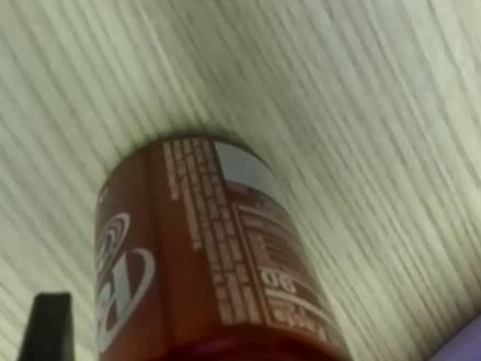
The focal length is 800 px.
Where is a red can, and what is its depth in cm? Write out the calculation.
Pixel: (185, 273)
Edges: (95, 318), (331, 315)
Apparent size = sqrt((331 - 95)^2 + (318 - 315)^2) = 236 px
Real size: about 5.2 cm
Distance from the camera = focal length * real size / apparent size = 800 * 5.2 / 236 = 17.6 cm
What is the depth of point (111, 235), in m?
0.21
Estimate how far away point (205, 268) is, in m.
0.17
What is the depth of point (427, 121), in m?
0.23
